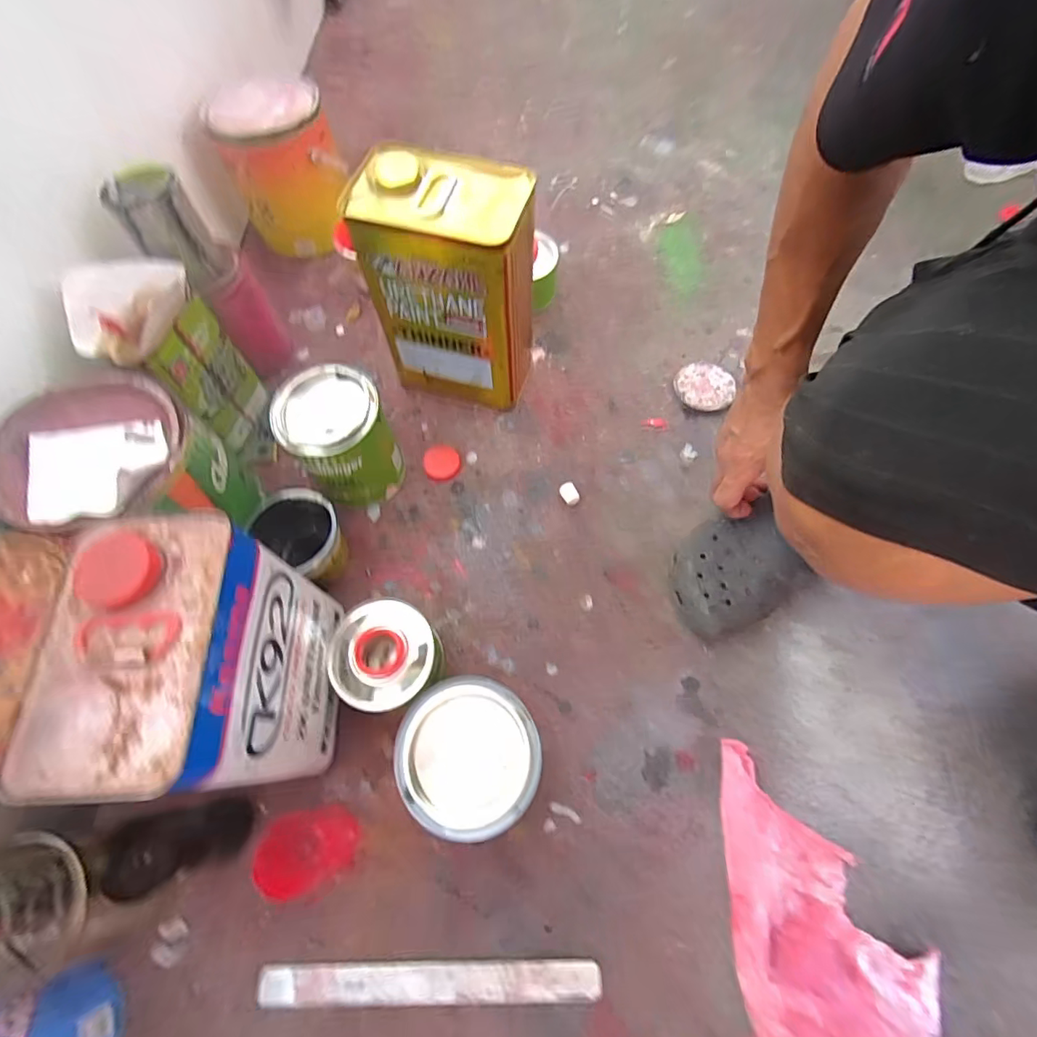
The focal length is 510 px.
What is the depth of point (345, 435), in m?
0.520
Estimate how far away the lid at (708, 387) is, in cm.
66.0
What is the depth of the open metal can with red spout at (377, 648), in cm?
50.0
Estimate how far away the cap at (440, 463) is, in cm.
63.3
